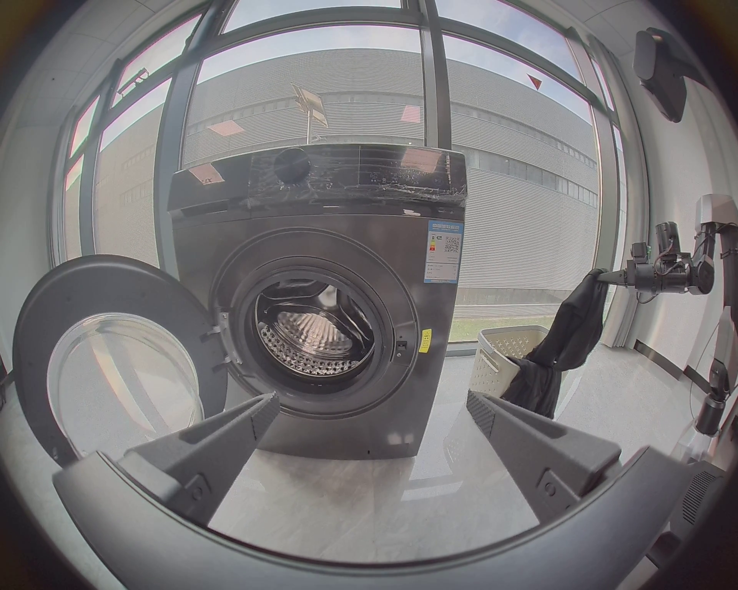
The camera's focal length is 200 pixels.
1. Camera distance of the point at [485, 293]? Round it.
approx. 111 cm
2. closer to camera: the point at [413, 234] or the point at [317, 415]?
the point at [413, 234]
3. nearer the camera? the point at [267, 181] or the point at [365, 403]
the point at [267, 181]
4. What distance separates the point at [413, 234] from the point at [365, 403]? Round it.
approx. 40 cm
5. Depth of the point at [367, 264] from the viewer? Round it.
approx. 35 cm
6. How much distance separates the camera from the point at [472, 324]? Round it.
approx. 117 cm
